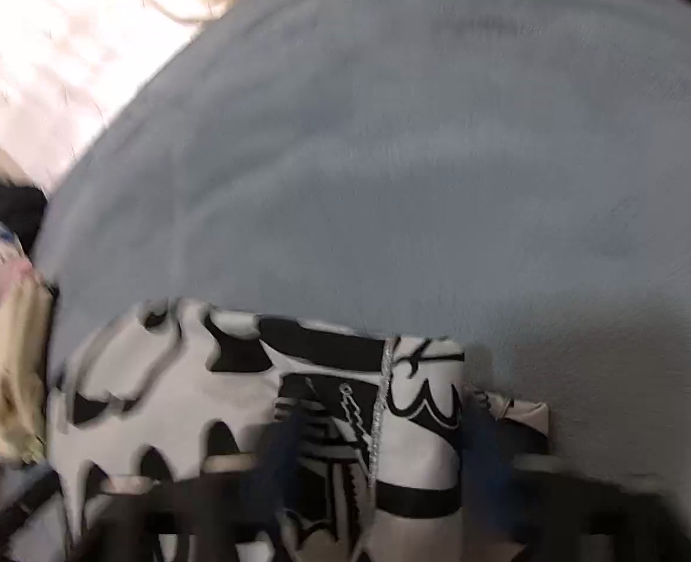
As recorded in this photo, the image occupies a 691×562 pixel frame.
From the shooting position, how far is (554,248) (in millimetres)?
127

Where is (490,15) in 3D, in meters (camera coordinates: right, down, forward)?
(0.103, -0.206, 0.205)

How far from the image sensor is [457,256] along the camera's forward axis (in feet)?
0.484

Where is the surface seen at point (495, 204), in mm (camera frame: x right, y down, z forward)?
(66, -35, 148)

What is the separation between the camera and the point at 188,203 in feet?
0.947

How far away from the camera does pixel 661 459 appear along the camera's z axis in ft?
0.248

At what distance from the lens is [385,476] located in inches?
3.87

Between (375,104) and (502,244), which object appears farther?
(375,104)

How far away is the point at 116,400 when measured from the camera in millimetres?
165

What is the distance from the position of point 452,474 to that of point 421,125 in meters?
0.175

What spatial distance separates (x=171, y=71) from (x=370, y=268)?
2.405 ft

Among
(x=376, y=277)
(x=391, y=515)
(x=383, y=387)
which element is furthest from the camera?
(x=376, y=277)

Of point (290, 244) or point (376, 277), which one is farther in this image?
point (290, 244)

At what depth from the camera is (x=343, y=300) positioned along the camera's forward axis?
0.168 m

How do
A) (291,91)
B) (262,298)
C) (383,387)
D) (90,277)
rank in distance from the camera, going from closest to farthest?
(383,387) < (262,298) < (291,91) < (90,277)

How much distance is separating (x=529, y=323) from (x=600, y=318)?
0.028m

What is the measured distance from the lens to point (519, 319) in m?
0.124

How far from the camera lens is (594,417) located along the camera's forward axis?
0.096 meters

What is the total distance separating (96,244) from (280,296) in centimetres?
36.9

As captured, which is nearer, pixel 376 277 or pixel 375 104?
pixel 376 277

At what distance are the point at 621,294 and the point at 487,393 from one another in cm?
6.4

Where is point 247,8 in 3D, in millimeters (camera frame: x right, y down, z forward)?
(-210, -538, 550)

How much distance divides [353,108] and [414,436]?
8.16 inches
